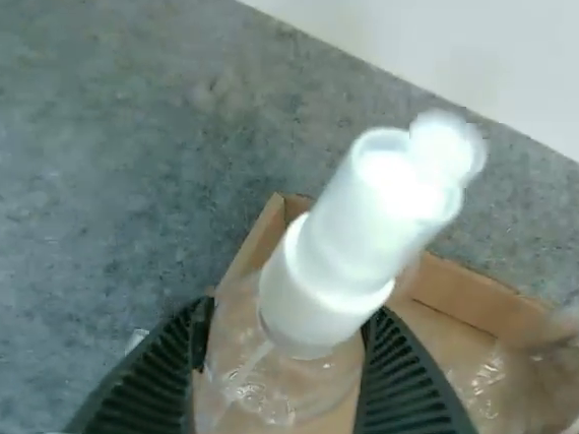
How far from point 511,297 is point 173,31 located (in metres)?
0.254

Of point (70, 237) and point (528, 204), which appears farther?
point (528, 204)

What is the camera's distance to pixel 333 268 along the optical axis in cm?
7.9

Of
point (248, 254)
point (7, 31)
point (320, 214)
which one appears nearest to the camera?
point (320, 214)

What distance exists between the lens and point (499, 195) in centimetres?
26.0

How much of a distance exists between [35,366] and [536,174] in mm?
279

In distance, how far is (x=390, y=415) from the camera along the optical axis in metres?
0.086

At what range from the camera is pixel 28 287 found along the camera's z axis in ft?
0.699

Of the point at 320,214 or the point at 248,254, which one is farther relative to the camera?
the point at 248,254

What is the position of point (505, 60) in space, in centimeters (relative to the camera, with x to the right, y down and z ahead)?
(12.2, -8.8, 25.8)

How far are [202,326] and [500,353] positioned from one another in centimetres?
16.4

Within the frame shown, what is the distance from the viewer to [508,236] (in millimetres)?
248

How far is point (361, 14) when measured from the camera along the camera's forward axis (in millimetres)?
284

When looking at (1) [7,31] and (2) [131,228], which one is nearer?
(2) [131,228]

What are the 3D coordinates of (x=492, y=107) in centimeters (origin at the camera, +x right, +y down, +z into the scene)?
(12.5, -6.8, 28.3)

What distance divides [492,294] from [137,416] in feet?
0.539

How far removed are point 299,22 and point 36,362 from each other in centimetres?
25.1

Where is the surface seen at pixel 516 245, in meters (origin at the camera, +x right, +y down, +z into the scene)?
(0.122, 0.015, 0.245)

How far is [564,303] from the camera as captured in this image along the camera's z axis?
23.2cm

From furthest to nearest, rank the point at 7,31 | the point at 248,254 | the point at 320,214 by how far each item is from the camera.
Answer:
the point at 7,31 → the point at 248,254 → the point at 320,214

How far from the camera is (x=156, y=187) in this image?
0.244 metres

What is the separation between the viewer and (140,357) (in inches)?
3.55

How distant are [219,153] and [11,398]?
0.491 feet
